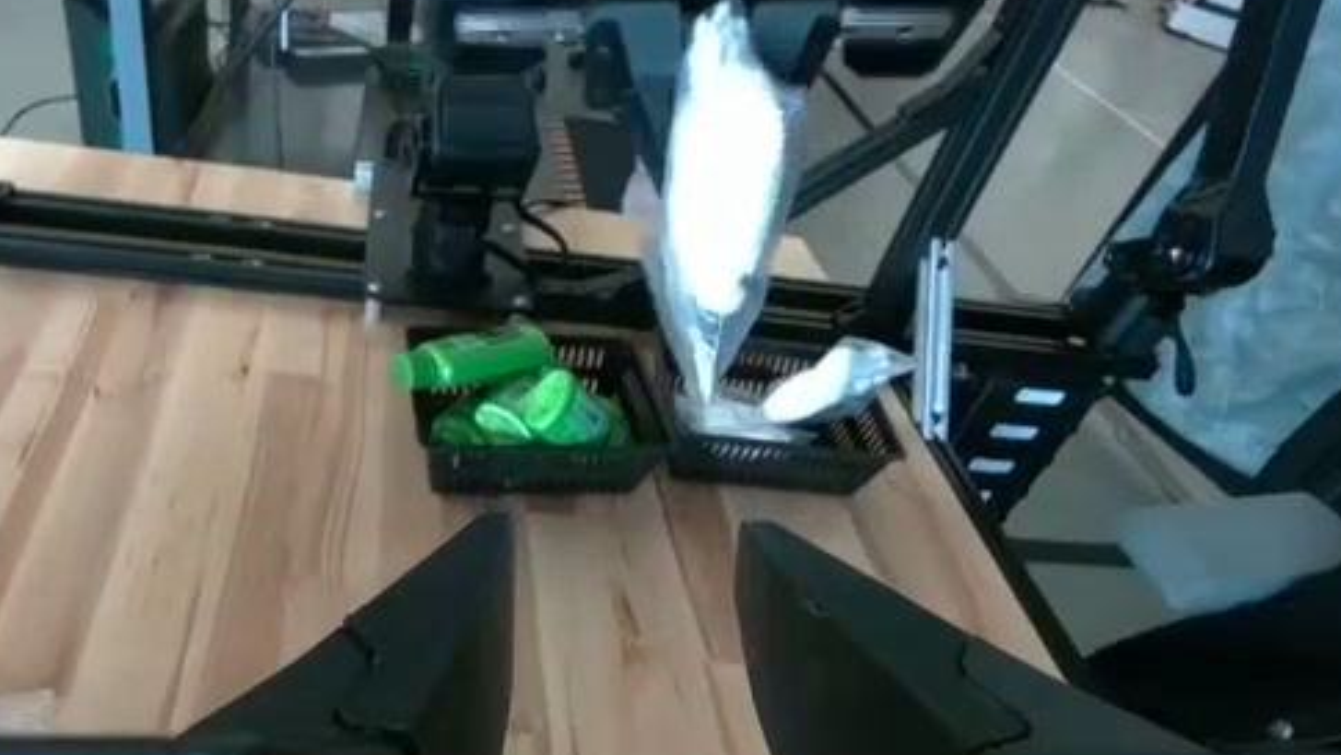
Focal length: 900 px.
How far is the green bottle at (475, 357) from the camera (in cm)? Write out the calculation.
True size ~ 9.5 cm
Edges: (395, 373), (547, 344)
Size in the image = sqrt((547 - 395)**2 + (373 - 344)**2) = 155 px
Depth = focal length * true size / size in the image = 900 * 9.5 / 155 = 55.2 cm
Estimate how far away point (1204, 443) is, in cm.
221.3
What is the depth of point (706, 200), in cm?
28.7
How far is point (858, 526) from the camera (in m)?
0.593
